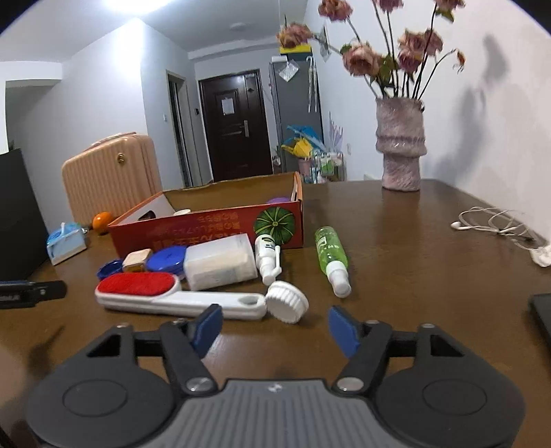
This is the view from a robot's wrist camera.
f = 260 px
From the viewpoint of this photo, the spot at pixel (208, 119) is 14 feet away.
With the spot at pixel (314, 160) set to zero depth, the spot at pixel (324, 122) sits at 2 feet.
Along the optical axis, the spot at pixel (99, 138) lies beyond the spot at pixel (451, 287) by 7 feet.
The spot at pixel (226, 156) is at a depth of 15 feet.
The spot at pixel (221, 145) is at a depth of 15 feet.
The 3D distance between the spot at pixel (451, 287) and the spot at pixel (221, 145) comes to 16 feet.
